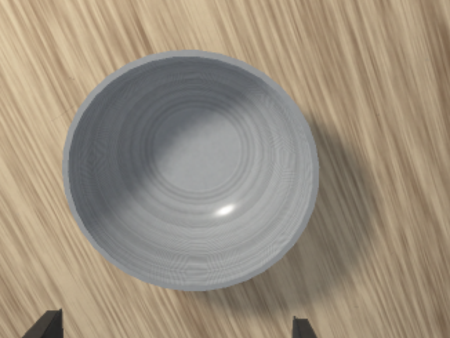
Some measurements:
[request] please estimate depth for the spot at 231,265
I need it in mm.
[reply] That's 262 mm.
[request] Left or right: where is the spot at 231,265 relative to the jaws?
[reply] That's right.
[request] In this picture, the spot at 425,306 is left of the gripper or right?
[reply] It's right for the spot at 425,306.
[request] Tell me the gap between the fingertips and the bowl @ 191,170. I need it in mm.
[reply] Looks like 158 mm.
[request] Tell me whether the jaws would still fall short of the spot at 425,306 once pushed 100 mm along their axis.
[reply] yes
